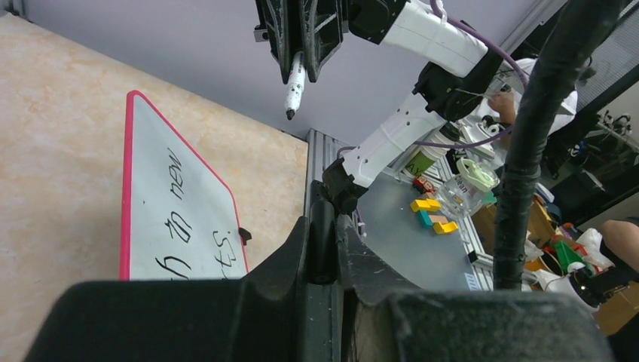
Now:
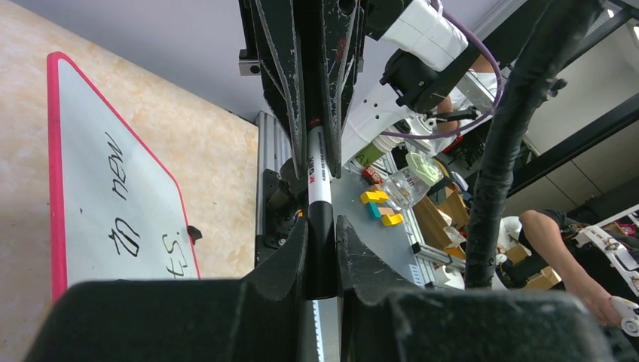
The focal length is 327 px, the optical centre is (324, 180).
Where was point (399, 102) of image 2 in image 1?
[428, 108]
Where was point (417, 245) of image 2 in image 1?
[474, 254]
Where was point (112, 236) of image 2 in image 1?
[168, 224]
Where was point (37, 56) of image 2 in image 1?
hidden
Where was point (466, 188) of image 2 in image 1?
[551, 199]
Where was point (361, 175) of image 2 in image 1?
[412, 184]
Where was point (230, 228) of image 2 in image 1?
[278, 231]
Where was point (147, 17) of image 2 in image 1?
[210, 57]
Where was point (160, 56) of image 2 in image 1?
[223, 88]
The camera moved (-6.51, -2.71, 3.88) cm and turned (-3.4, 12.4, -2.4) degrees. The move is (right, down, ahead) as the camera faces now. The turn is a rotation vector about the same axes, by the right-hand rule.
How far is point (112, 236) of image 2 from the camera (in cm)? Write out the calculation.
Same point in image 1: (168, 224)
Lens distortion: small
Without the rotation = (168, 224) rotated by (3.4, -12.4, 2.4) degrees = (69, 200)
Parallax in x = 69 − 112 = -43 px
Pixels from centre = 69 − 324 = -255 px
Depth = (focal length × move right − pixels from centre × move ahead) / parallax = (327 × (-6.51) − (-255) × 3.88) / (-43) = (-2128.77 − (-989.4)) / (-43) = -1139.37 / (-43) = 26.5 cm
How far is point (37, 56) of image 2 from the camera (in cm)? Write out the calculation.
Same point in image 1: hidden, so can't triangulate
Depth ≈ 53.6 cm
